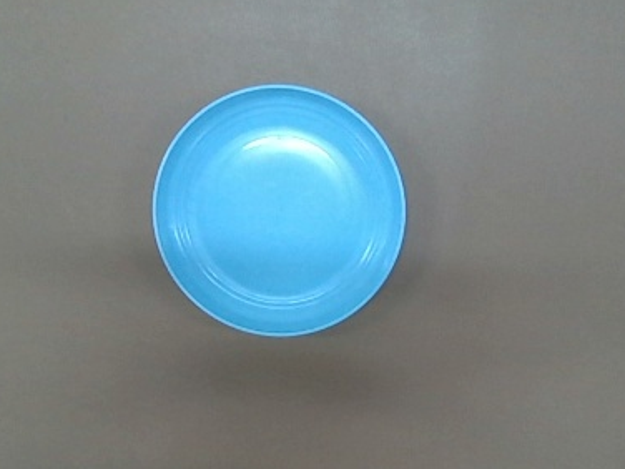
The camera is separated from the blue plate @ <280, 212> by 21 in.
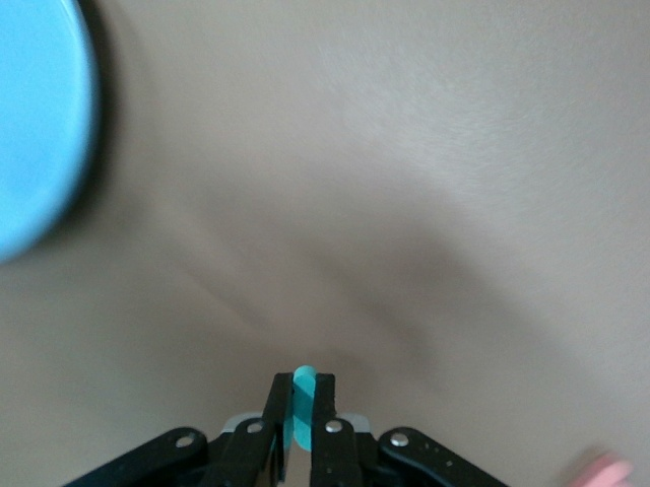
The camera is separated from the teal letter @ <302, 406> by 6 in.
